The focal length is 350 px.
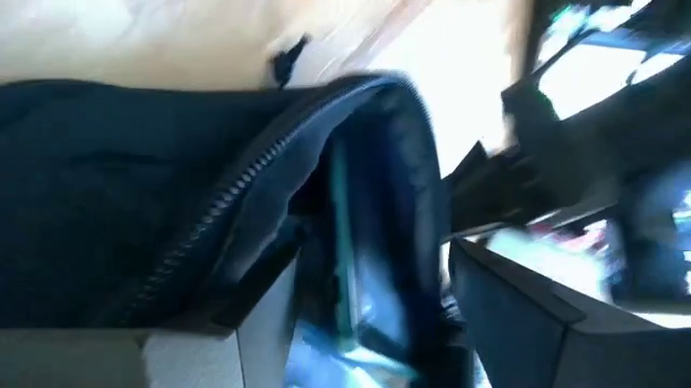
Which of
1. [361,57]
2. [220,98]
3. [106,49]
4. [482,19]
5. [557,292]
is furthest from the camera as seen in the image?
[482,19]

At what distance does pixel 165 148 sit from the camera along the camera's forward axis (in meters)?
0.108

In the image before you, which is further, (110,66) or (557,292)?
(110,66)

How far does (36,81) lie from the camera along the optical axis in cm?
8.5

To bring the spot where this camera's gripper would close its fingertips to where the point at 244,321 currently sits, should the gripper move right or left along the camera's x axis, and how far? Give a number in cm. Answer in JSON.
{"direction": "left", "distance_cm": 2.8}

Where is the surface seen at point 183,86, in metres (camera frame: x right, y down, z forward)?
(-0.053, -0.035, 0.113)

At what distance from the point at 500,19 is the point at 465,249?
28.4 centimetres

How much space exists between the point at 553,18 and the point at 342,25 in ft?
1.098

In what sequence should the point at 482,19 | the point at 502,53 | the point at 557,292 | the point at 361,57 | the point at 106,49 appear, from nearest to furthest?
the point at 557,292 → the point at 106,49 → the point at 361,57 → the point at 482,19 → the point at 502,53

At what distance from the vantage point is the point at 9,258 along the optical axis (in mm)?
88

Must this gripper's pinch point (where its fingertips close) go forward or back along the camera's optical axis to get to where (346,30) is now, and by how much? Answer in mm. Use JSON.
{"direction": "forward", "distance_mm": 53}

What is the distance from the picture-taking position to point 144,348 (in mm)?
35

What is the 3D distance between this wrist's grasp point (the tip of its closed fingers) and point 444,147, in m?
0.224

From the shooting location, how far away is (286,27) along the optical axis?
0.136m

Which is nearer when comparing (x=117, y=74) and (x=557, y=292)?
(x=557, y=292)

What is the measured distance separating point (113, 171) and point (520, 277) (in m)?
0.113

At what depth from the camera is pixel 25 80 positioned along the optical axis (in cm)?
8.3

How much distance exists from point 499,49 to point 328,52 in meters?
0.237

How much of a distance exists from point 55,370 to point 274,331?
45mm

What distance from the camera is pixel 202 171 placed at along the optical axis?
112 mm

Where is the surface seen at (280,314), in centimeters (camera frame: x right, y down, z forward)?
(-1.5, 2.7, 8.0)

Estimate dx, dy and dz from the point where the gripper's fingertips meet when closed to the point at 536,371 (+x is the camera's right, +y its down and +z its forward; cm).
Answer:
(2.6, 1.5, -4.3)

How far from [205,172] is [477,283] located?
0.087 meters

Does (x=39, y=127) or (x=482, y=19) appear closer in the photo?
(x=39, y=127)

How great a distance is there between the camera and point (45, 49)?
84 millimetres

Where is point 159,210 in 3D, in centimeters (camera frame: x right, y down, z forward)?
(-5.7, 0.5, 10.6)

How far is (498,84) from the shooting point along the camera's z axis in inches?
14.24
